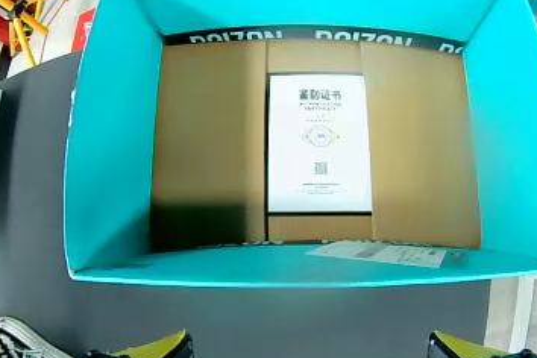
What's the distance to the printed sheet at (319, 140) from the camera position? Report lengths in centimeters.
35 centimeters
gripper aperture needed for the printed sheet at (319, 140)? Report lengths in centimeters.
11 centimeters
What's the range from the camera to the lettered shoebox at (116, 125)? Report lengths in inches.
10 inches
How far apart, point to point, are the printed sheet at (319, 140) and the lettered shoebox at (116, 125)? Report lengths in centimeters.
22 centimeters
